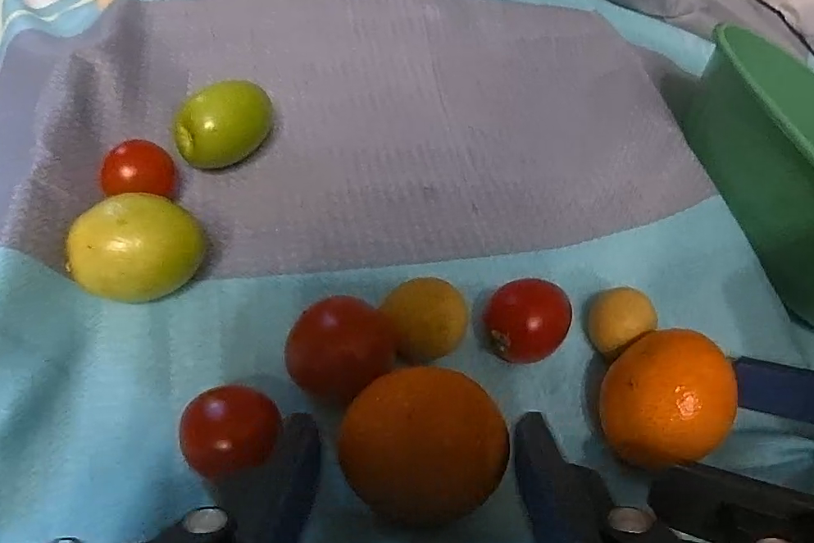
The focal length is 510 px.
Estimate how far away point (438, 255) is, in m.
0.18
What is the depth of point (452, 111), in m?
0.22
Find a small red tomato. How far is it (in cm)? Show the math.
Pixel: (529, 314)
Opposite edges: (489, 337), (570, 302)
Size in pixels = sqrt((570 - 489)^2 + (337 - 302)^2) = 88 px
Actual size: about 2.9 cm
Distance = focal length * actual size / size in pixels = 510 * 2.9 / 88 = 16.8 cm
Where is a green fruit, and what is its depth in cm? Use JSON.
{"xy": [134, 248], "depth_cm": 13.0}
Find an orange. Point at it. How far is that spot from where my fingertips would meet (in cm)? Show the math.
Where the fingertips would meet: at (420, 426), depth: about 13.1 cm
Orange: at (425, 440), depth: about 10.7 cm
Forward = object depth - fingertip depth = 10.7 - 13.1 = -2.4 cm
Right of the fingertips: about 0.1 cm
Down from the fingertips: about -0.3 cm
Total distance = sqrt(forward^2 + right^2 + down^2) = sqrt((-2.4)^2 + 0.1^2 + (-0.3)^2) = 2.4 cm
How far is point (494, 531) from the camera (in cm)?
12.5
